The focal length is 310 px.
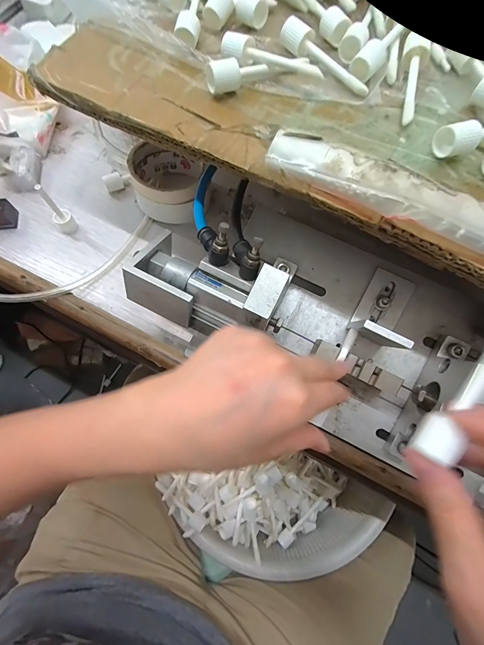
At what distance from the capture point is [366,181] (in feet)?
0.605

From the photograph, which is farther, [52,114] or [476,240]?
[52,114]

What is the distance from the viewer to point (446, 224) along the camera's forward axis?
0.559 feet

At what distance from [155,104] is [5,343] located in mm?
1032

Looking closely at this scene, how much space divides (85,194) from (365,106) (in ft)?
1.050

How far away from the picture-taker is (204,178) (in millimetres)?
274

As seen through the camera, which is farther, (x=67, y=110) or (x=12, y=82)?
(x=67, y=110)

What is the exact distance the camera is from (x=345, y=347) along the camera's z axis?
0.246 meters

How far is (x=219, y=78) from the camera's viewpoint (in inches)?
8.48

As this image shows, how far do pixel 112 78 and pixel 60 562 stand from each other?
0.471 metres

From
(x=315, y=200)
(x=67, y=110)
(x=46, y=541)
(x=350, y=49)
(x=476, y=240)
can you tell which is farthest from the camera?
(x=67, y=110)

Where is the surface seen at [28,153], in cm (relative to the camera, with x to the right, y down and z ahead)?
(-25.1, -19.9, 36.1)

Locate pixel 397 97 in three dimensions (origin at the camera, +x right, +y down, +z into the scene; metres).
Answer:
(0.115, -0.166, 0.228)

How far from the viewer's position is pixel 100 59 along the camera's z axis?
248 mm

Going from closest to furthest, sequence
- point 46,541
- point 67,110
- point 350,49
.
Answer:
point 350,49, point 46,541, point 67,110

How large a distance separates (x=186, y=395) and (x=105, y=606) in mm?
282

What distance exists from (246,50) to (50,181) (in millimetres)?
285

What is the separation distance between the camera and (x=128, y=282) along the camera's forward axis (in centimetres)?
25.1

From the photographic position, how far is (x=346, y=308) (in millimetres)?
277

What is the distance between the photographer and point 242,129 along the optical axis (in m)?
0.217

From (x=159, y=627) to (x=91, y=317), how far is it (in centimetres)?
29.5

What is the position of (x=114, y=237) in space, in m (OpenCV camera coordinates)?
(-0.148, -0.098, 0.356)
